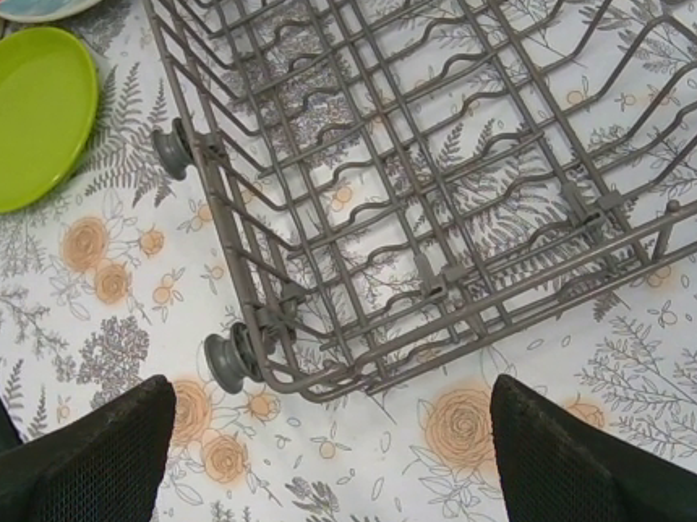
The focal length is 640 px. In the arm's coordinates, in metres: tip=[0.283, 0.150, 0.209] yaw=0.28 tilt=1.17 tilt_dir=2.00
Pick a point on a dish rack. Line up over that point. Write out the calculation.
Dish rack: at (459, 122)
Going straight down, the gripper lands at: (463, 440)
Offset right in the picture ≈ 0.007 m
Offset up in the picture ≈ 0.178 m
Picture right, in the arm's axes = (cos(yaw), sin(yaw)) = (cos(0.28), sin(0.28)) = (0.961, 0.276)
Picture up, in the arm's axes = (-sin(yaw), cos(yaw)) = (-0.276, 0.961)
Move = offset right * picture right + offset up * picture up = 0.007 * (0.961, 0.276) + 0.178 * (-0.276, 0.961) = (-0.042, 0.173) m
Goal = tip + move = (0.283, 0.150) + (-0.042, 0.173) = (0.241, 0.323) m
Length of the move = sqrt((-0.042)^2 + 0.173^2) = 0.178 m
Lined up to begin with (within 0.02 m)? 0.178 >= 0.02, so no
